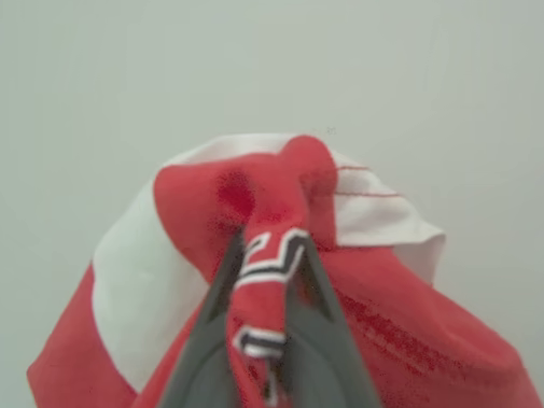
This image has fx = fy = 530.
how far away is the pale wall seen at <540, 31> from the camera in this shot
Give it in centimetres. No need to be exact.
36
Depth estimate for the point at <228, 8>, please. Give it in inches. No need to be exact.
17
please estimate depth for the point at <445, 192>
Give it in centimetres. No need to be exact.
42
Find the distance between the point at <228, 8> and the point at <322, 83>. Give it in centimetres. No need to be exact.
10
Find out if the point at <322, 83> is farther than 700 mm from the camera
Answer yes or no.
No
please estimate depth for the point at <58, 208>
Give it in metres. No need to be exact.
0.54
